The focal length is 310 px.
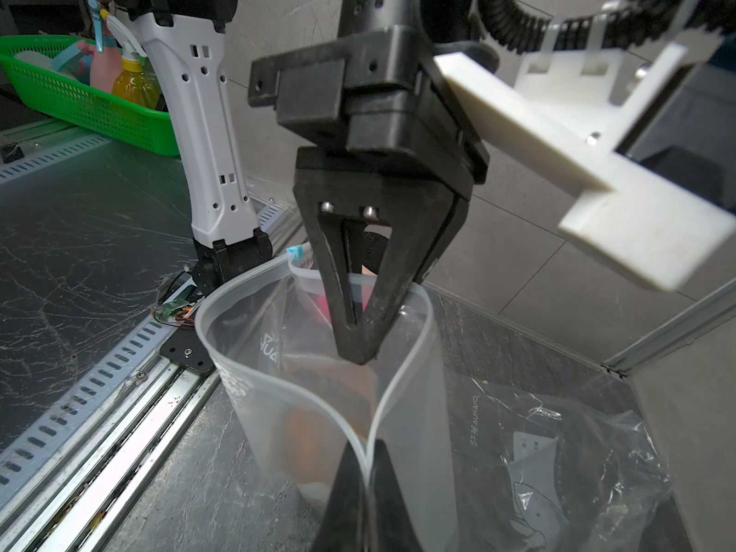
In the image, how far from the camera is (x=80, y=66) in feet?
1.97

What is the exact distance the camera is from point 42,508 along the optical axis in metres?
0.29

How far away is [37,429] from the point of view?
319 millimetres

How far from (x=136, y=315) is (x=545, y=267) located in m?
0.70

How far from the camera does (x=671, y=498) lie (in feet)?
1.57

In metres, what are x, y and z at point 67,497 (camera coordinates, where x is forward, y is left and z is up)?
(0.295, 0.284, -0.196)

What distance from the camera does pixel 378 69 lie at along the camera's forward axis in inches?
3.19

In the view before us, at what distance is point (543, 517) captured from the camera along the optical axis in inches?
15.57

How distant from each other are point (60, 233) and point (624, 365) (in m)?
1.08

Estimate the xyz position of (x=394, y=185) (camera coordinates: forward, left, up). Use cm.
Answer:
(11.1, -0.9, 3.0)

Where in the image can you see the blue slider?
(296, 250)

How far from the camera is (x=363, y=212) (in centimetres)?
12.0

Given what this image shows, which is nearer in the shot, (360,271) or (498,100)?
(498,100)

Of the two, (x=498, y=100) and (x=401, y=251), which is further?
(x=401, y=251)

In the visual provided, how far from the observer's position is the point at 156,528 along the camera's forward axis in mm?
298

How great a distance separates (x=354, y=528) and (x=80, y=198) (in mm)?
687

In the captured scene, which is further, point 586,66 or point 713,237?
point 586,66

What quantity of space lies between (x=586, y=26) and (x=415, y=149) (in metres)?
0.06
